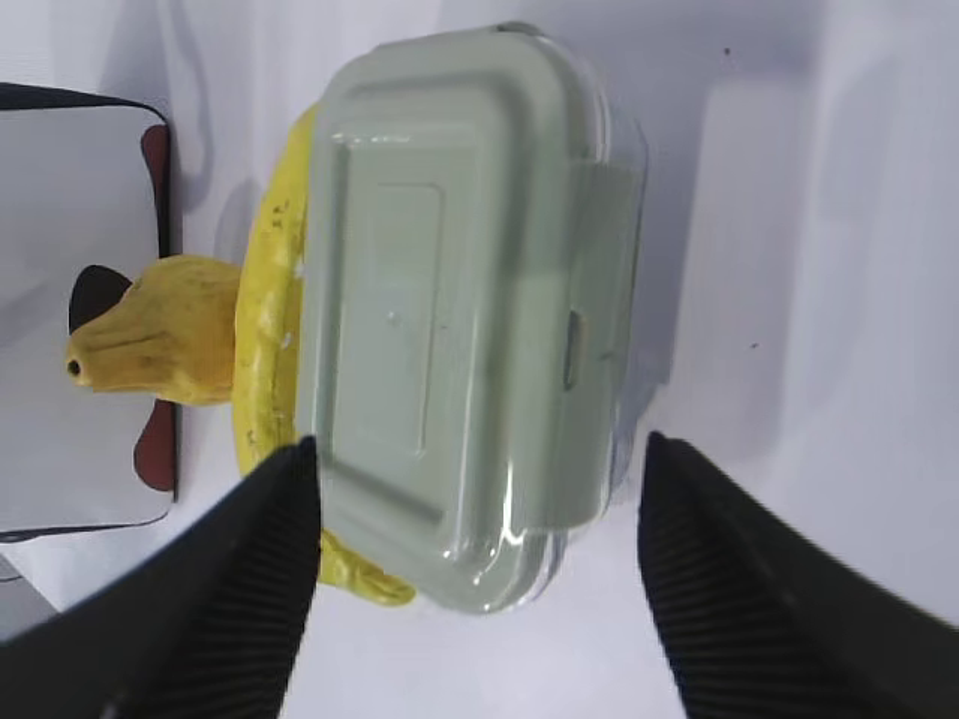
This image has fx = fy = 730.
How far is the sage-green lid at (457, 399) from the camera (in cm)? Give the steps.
Physical span ≈ 14.4 cm
Endpoints: (442, 603), (486, 30)
Apparent span = √((486 − 442)² + (603 − 30)²) = 575 px
Depth = focal length × physical span / apparent span = 730 × 14.4 / 575 = 18.3 cm
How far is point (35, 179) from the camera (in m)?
0.369
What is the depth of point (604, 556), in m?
0.227
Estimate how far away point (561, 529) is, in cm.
17.3
